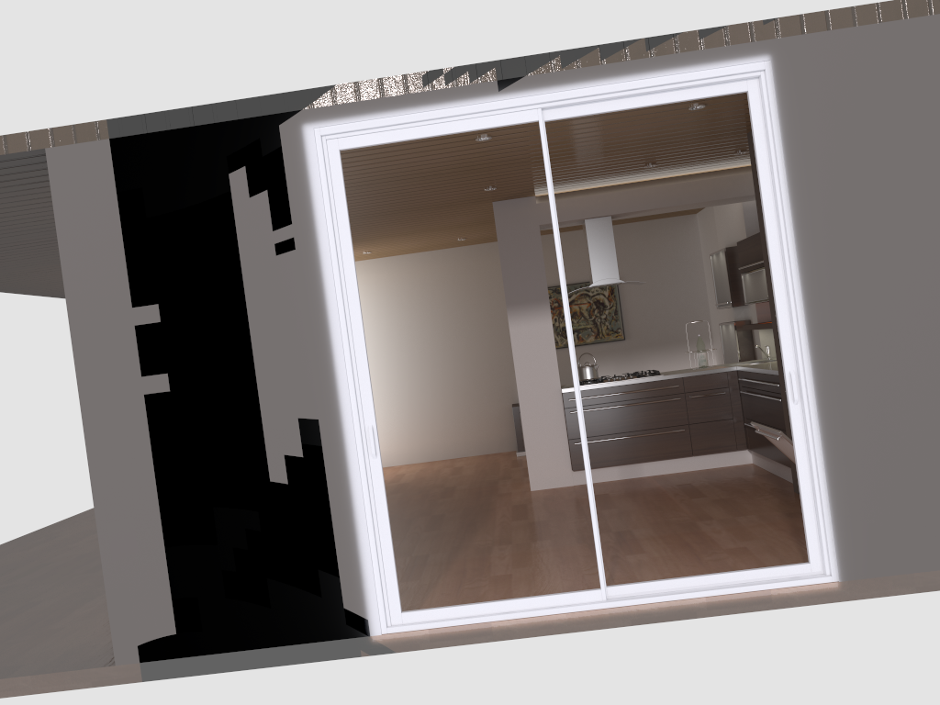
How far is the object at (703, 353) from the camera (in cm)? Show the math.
Endpoints: (699, 334), (702, 367)
True size ≈ 31.9 cm
Size in the image = √((702 − 699)² + (367 − 334)²) = 33 px
Focal length ≈ 810 px
Depth = focal length × true size / size in the image = 810 × 31.9 / 33 = 783.0 cm
